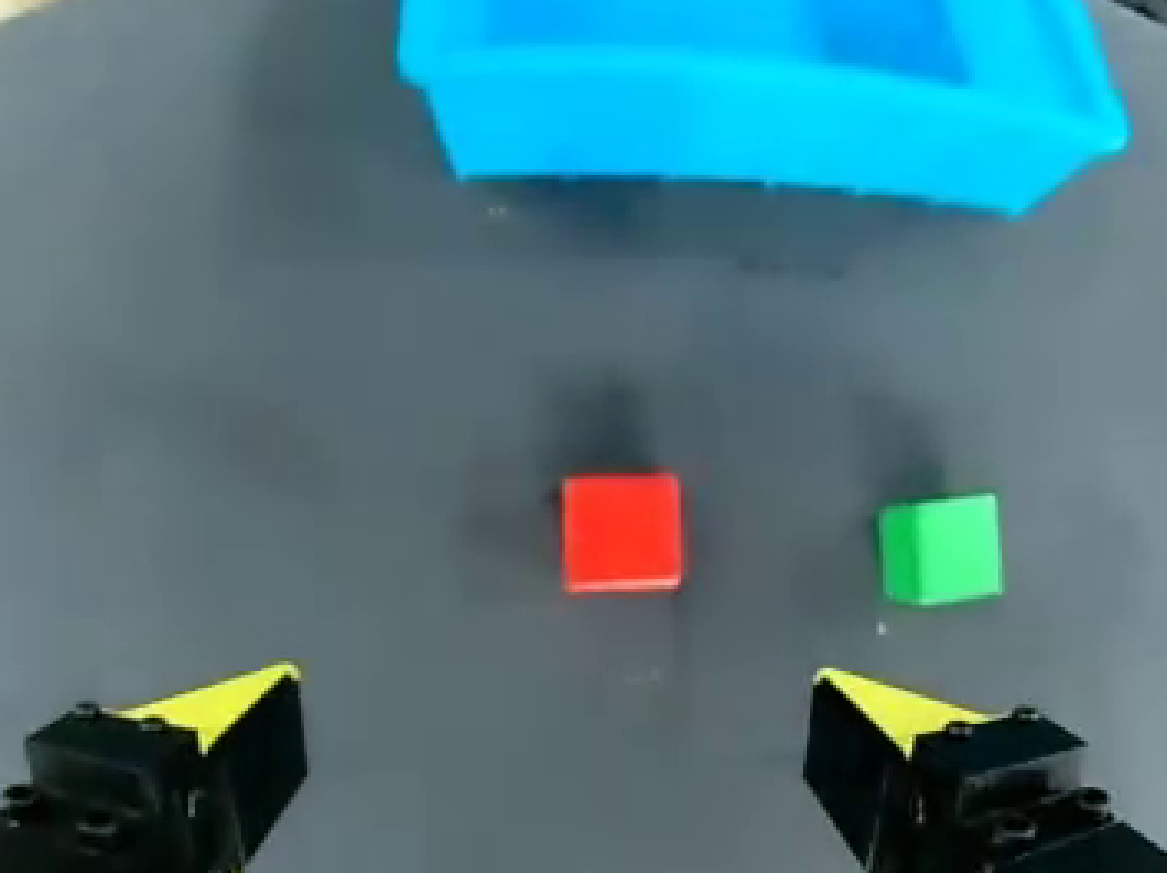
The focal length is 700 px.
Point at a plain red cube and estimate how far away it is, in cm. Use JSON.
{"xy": [626, 547], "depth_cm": 18.1}
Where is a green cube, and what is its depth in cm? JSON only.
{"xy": [940, 547], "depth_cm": 18.0}
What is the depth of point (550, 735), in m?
0.20
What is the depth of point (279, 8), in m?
0.25
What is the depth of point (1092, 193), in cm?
22.7
